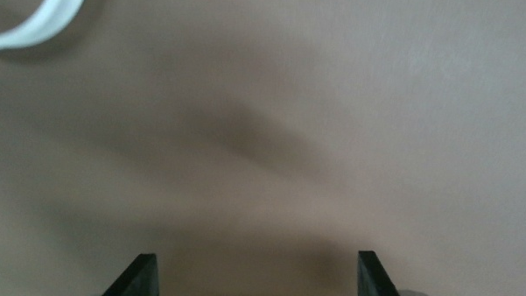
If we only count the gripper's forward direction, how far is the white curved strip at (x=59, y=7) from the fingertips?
77 mm.
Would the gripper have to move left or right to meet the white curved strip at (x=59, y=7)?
Left.
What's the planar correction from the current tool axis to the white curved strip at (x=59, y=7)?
Left 140 mm, up 141 mm.
